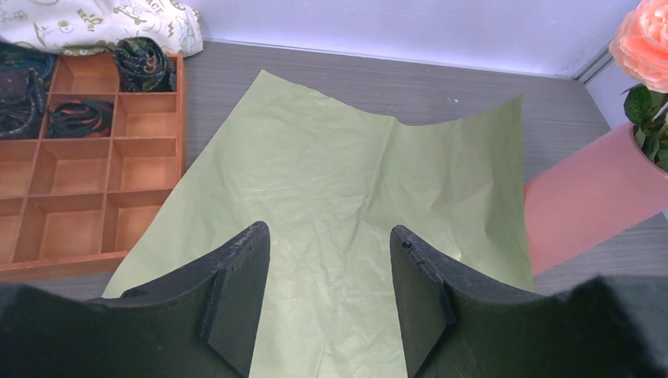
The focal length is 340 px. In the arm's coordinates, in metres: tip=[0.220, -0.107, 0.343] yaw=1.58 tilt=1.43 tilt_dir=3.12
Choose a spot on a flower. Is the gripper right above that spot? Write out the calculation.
Flower: pixel (639, 45)
Spot straight below the gripper: (274, 339)
Gap right in the picture: about 0.202 m
Gap up in the picture: about 0.139 m
Picture right, in the arm's axes = (cos(yaw), sin(yaw)) = (cos(1.58), sin(1.58)) = (-0.009, 1.000)
Picture up, in the arm's axes = (-sin(yaw), cos(yaw)) = (-1.000, -0.009)
Move = gap right * picture right + gap up * picture up = 0.202 * (-0.009, 1.000) + 0.139 * (-1.000, -0.009) = (-0.141, 0.201) m
Goal = tip + move = (0.220, -0.107) + (-0.141, 0.201) = (0.079, 0.094) m
Distance to move = sqrt((-0.141)^2 + 0.201^2) = 0.246 m
Lined up (within 0.02 m)? 0.246 >= 0.02, so no
